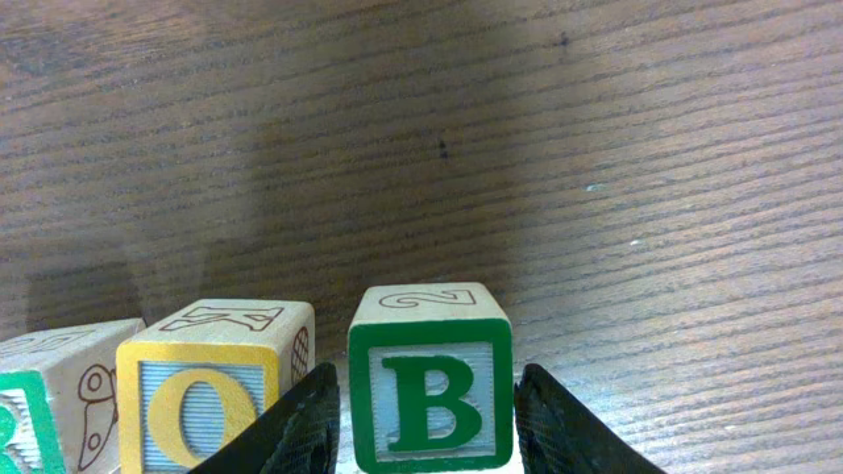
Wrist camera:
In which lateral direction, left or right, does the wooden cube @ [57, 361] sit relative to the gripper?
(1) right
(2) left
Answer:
2
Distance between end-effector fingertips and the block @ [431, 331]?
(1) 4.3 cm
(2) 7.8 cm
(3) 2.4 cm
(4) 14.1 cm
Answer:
3
